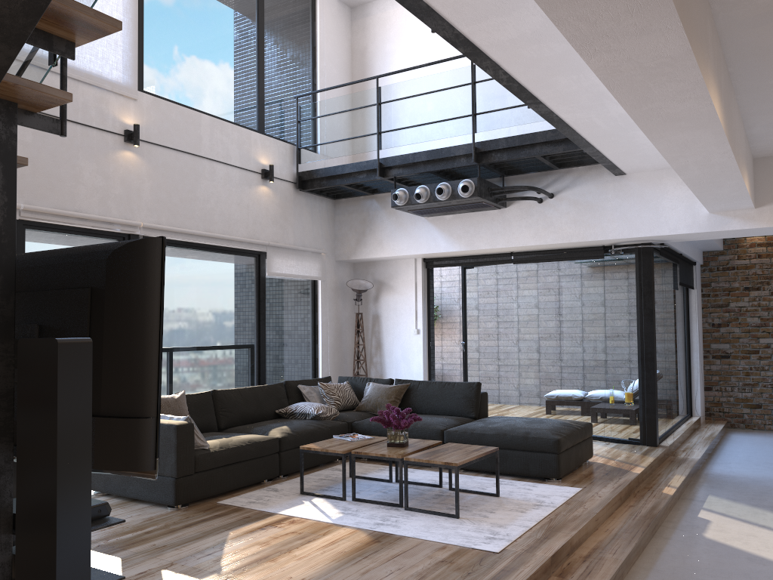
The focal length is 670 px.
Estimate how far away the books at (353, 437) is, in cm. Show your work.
Edges: (336, 439), (370, 435)
Actual size ≈ 27.2 cm
Size in the image = √((370 - 336)² + (439 - 435)²) = 34 px
Distance from the camera = focal length × actual size / size in the image = 670 × 27.2 / 34 = 536.0 cm
